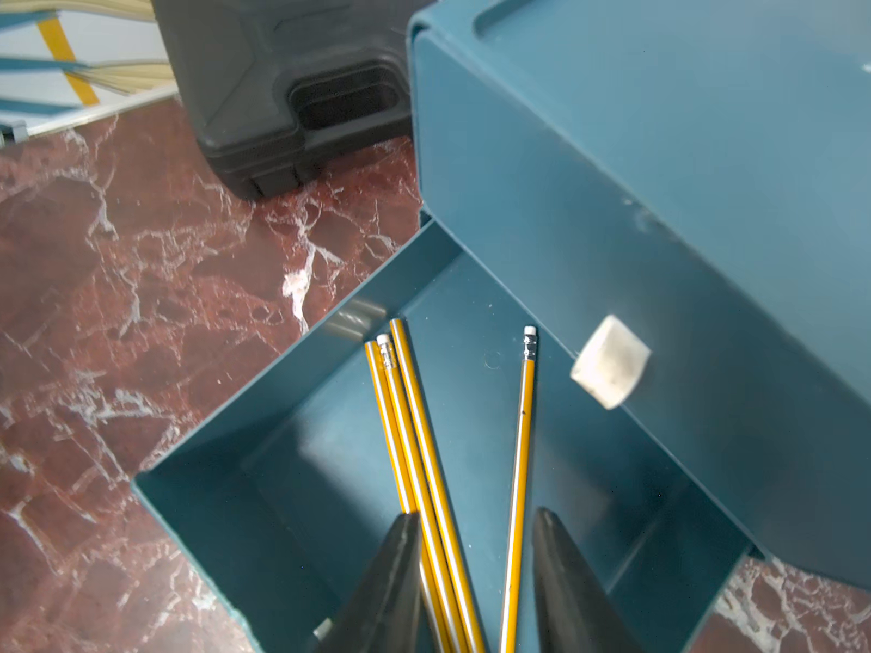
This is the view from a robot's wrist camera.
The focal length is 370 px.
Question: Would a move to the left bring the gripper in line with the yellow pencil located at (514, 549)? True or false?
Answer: false

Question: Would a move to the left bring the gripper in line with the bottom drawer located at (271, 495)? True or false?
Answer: true

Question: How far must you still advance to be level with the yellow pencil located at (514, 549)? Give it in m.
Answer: 0.056 m forward.

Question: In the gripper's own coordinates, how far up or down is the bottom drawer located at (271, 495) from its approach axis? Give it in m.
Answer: Go 0.072 m down.

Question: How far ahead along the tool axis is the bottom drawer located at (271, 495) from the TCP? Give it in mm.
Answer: Still 69 mm.

